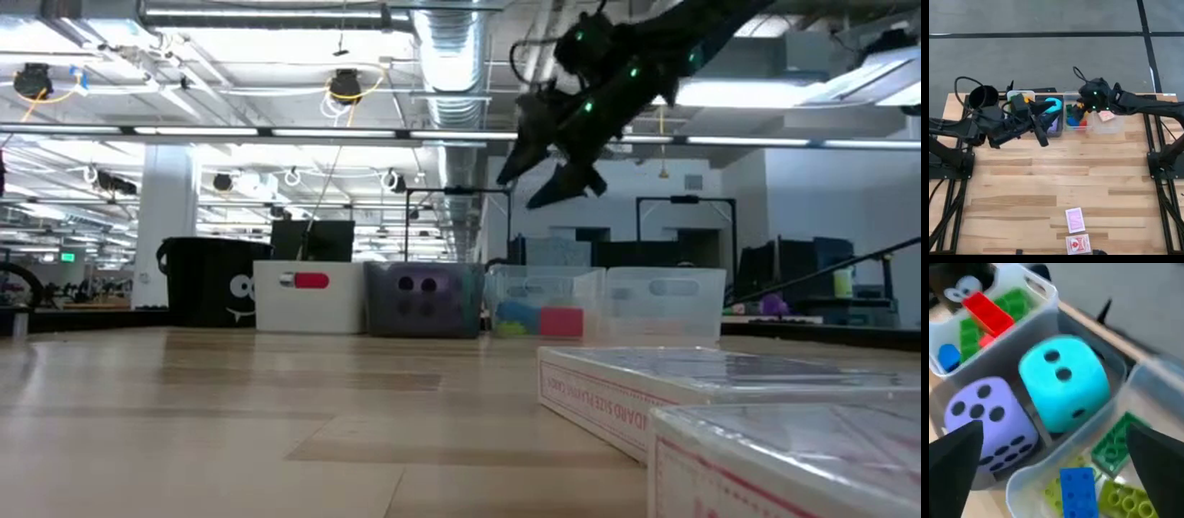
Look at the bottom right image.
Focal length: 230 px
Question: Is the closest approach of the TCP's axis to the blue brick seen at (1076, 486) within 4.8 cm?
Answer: No.

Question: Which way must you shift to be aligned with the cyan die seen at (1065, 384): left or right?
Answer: For the cyan die seen at (1065, 384), it's right.

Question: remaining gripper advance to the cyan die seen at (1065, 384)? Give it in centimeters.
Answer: Looks like 11.5 cm.

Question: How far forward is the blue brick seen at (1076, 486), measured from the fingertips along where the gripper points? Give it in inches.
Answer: 3.0 in along the approach axis.

